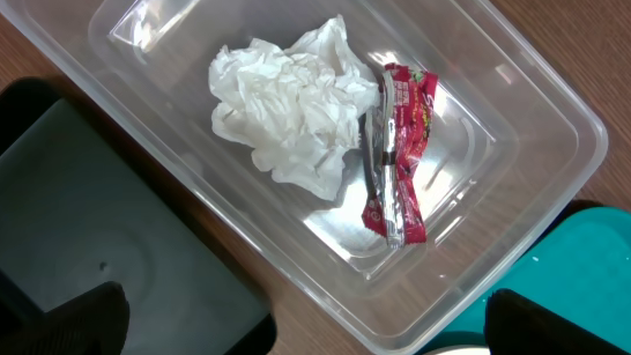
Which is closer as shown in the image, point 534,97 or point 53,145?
point 534,97

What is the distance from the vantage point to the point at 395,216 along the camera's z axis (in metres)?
0.279

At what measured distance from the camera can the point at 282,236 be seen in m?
0.316

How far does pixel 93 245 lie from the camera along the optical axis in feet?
1.030

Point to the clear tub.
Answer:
(548,103)

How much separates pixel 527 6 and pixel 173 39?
29.2cm

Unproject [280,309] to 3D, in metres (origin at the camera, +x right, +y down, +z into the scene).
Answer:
(-0.030, 0.114, 0.325)

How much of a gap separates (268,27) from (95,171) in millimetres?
186

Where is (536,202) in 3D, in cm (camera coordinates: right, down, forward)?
(13.6, 1.6, 23.1)

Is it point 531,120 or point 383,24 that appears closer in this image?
point 531,120

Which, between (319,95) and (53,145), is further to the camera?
(53,145)

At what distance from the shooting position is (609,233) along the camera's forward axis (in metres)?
0.326

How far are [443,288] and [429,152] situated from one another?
118mm

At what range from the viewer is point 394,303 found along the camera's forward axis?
325 mm

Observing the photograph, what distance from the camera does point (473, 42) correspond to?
0.805 feet

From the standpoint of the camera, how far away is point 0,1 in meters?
0.195

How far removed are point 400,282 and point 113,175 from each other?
0.844ft

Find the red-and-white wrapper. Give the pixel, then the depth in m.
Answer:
(402, 135), 0.278 m

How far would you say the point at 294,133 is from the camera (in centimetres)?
26.2
